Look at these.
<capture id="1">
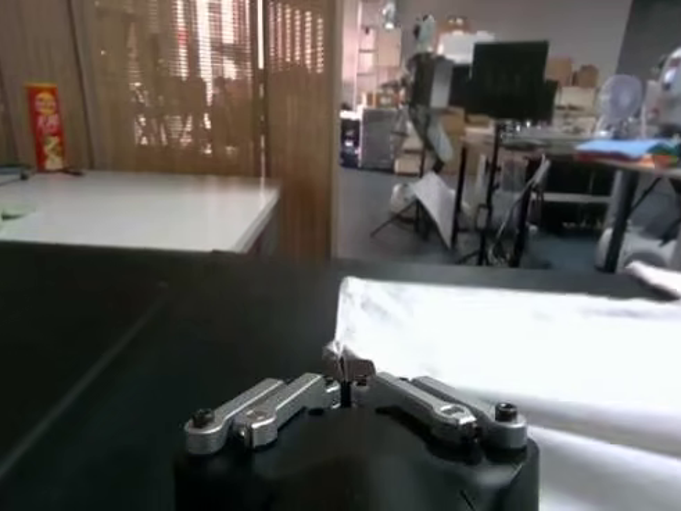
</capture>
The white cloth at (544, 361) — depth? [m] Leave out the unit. 0.376
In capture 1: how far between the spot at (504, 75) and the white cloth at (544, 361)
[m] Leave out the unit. 2.014
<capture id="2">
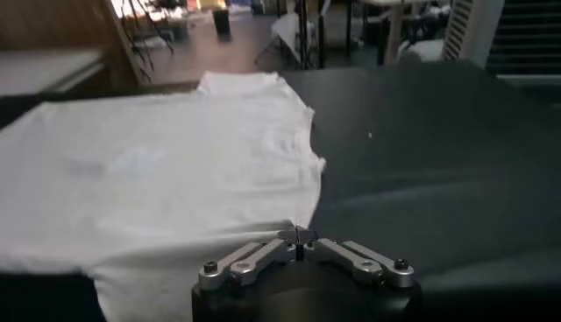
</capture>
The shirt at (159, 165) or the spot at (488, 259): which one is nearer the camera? spot at (488, 259)
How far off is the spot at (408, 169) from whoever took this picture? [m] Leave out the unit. 0.385
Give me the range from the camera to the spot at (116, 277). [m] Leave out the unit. 0.281
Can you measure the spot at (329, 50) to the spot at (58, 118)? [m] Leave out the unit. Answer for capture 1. 0.691
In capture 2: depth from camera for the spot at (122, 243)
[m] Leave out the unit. 0.316
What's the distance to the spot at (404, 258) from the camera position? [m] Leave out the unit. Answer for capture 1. 2.980
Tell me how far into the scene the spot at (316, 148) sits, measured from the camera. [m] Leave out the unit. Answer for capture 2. 0.443
